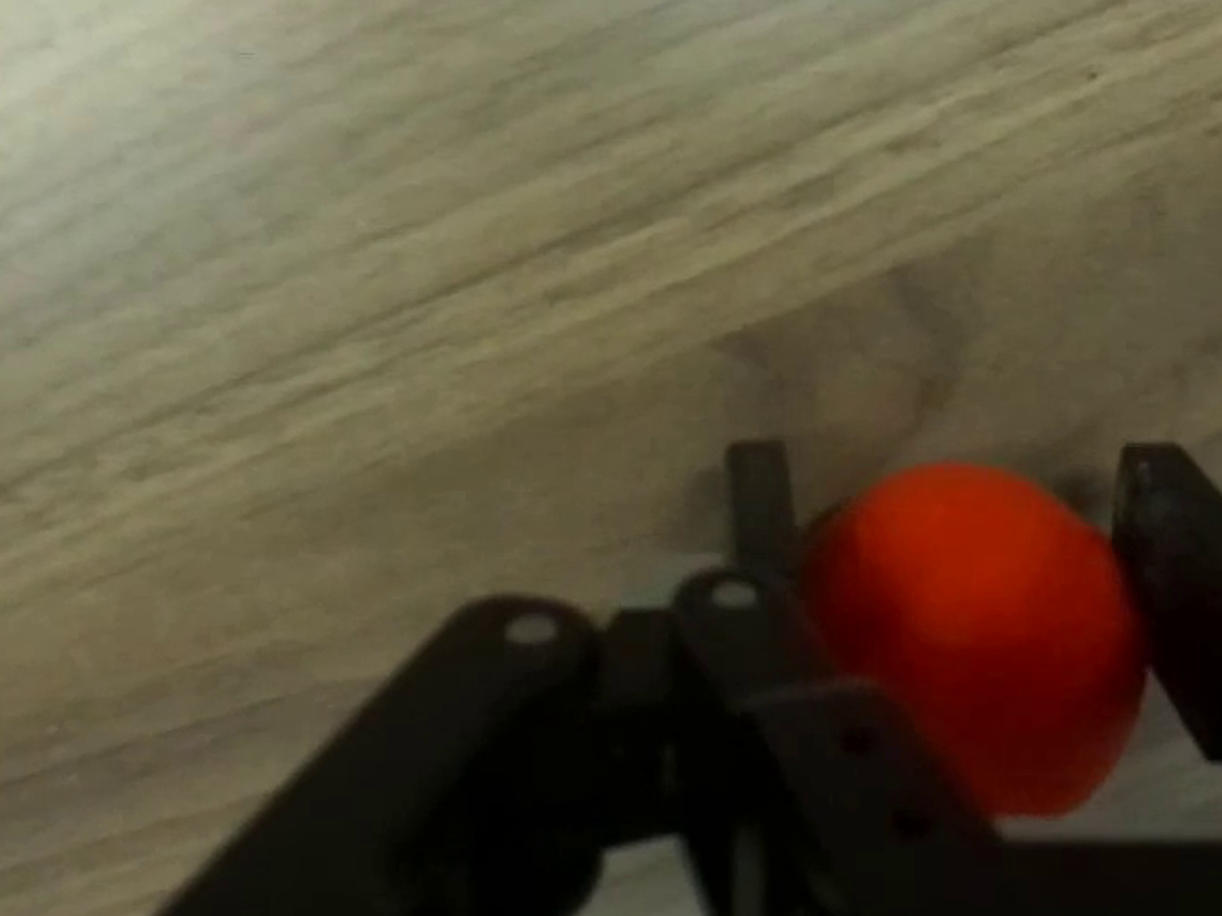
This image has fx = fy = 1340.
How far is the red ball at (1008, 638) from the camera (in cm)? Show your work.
Actual size ~ 4.1 cm
Endpoints: (866, 491), (1120, 755)
Size in pixels = sqrt((1120 - 866)**2 + (755 - 491)**2) = 366 px
Distance from the camera = focal length * actual size / size in pixels = 1340 * 4.1 / 366 = 15.0 cm
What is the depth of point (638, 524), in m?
0.178
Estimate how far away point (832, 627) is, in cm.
15.3
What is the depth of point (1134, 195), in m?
0.178
